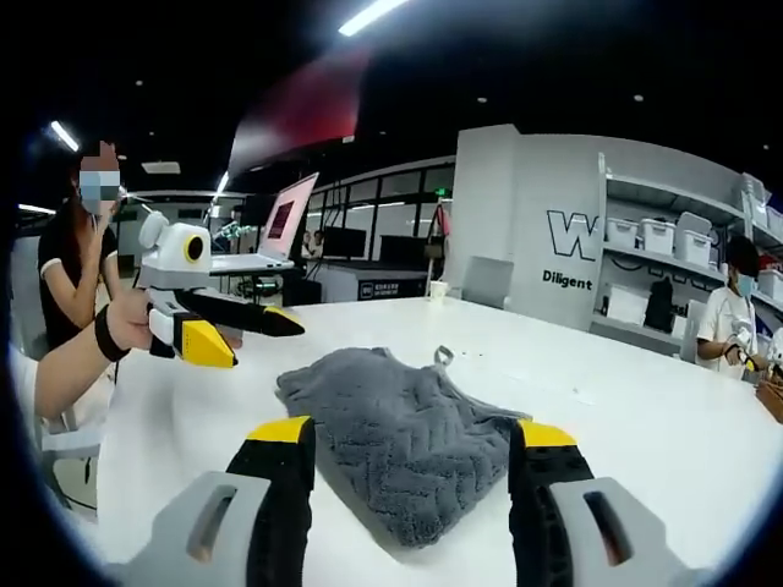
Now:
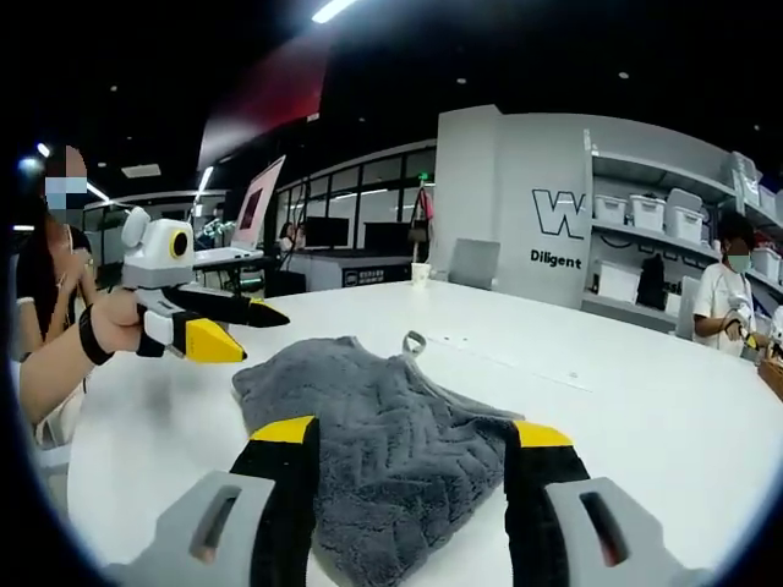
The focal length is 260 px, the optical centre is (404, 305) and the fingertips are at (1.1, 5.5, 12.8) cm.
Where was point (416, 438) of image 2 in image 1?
[449, 430]
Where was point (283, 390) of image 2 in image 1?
[336, 390]
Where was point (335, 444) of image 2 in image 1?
[390, 431]
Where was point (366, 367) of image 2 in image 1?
[401, 374]
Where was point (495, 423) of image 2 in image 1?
[509, 421]
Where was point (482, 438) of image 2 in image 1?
[499, 432]
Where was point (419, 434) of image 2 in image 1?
[451, 427]
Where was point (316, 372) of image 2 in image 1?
[363, 376]
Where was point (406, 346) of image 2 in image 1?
[438, 359]
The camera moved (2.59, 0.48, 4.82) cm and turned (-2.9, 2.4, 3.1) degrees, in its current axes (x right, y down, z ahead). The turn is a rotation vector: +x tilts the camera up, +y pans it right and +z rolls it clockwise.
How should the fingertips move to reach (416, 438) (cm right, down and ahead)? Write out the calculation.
Match in image 1: (449, 430)
Lens distortion: too large to triangulate
Depth by eye ≈ 15.0 cm
Right of the camera ≈ 0.8 cm
Down from the camera ≈ 8.5 cm
From the fingertips = (right, down, depth) − fingertips = (0.8, 8.5, 15.0) − (1.1, 5.5, 12.8) = (-0.3, 3.0, 2.2) cm
Between the fingers? no
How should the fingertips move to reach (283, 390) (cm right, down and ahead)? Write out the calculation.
Match in image 1: (336, 390)
Lens distortion: too large to triangulate
Depth by eye ≈ 17.7 cm
Right of the camera ≈ -9.4 cm
Down from the camera ≈ 6.6 cm
From the fingertips = (right, down, depth) − fingertips = (-9.4, 6.6, 17.7) − (1.1, 5.5, 12.8) = (-10.5, 1.1, 4.9) cm
Between the fingers? no
